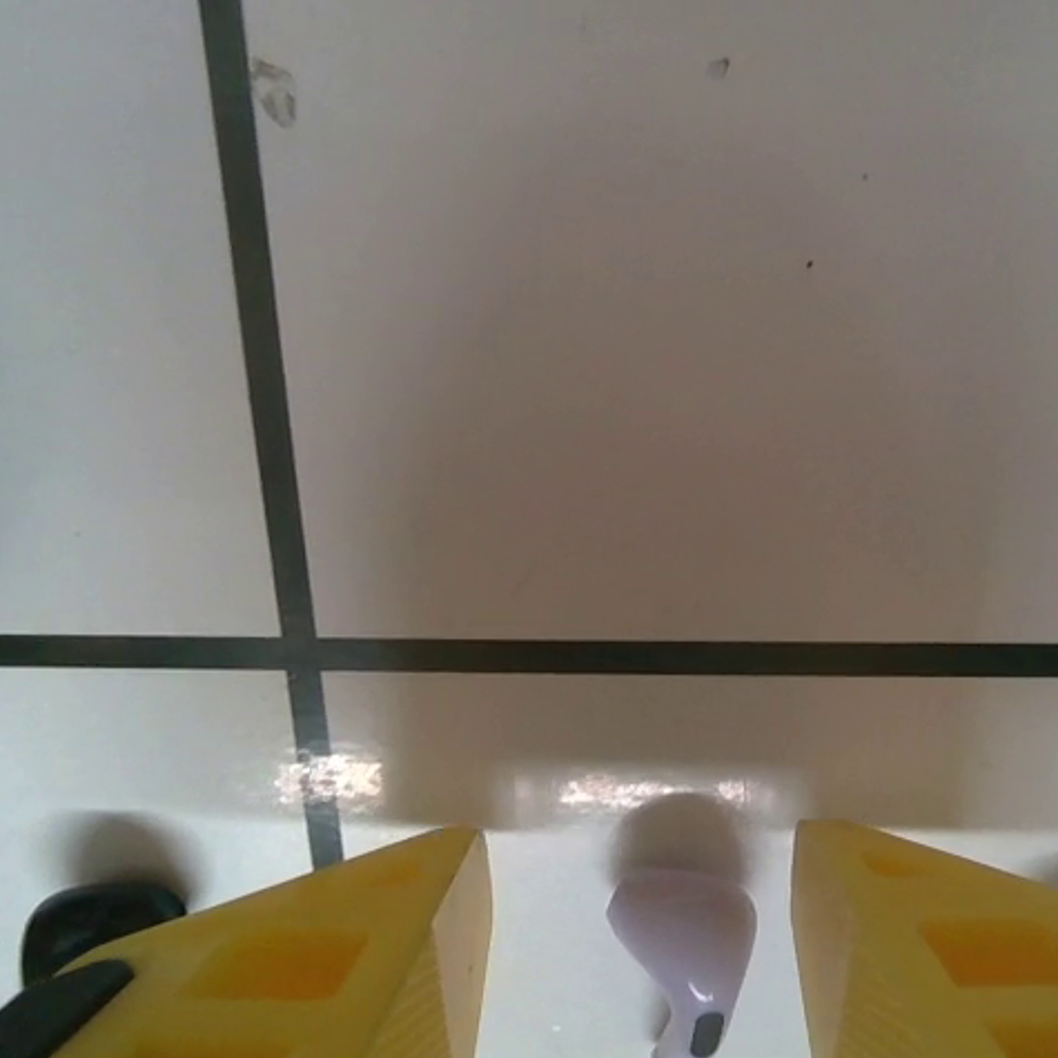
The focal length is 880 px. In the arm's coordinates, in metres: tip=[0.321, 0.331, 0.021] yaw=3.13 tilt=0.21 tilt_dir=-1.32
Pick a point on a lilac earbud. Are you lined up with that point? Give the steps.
Lilac earbud: at (684, 947)
Going straight down, the gripper lands at: (643, 825)
Gap right in the image ≈ 0.005 m
Gap up in the image ≈ -0.015 m
Image right, in the arm's axes = (cos(yaw), sin(yaw)) = (cos(3.13), sin(3.13)) = (-1.000, 0.012)
Image up, in the arm's axes = (-sin(yaw), cos(yaw)) = (-0.012, -1.000)
Move = gap right × image right + gap up × image up = 0.005 × (-1.000, 0.012) + (-0.015) × (-0.012, -1.000) = (-0.005, 0.015) m
Goal = tip + move = (0.321, 0.331) + (-0.005, 0.015) = (0.316, 0.346) m
Distance to move = √((-0.005)² + 0.015²) = 0.016 m
Lined up (within 0.02 m)? 0.016 < 0.02, so yes
